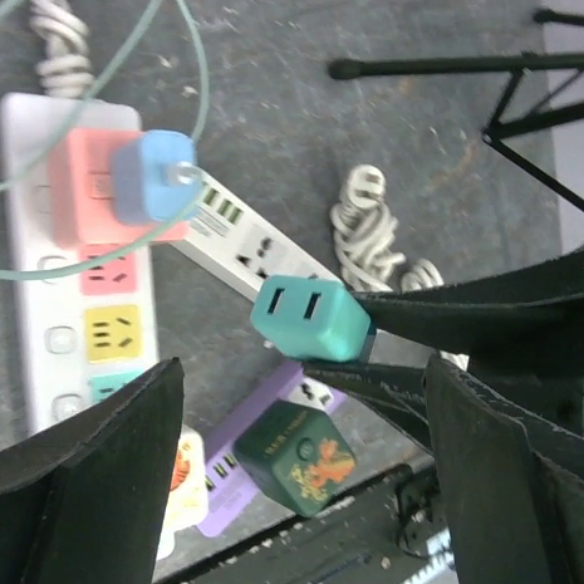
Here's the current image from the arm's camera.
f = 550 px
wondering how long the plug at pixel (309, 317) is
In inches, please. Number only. 2
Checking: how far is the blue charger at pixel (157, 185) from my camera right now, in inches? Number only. 10
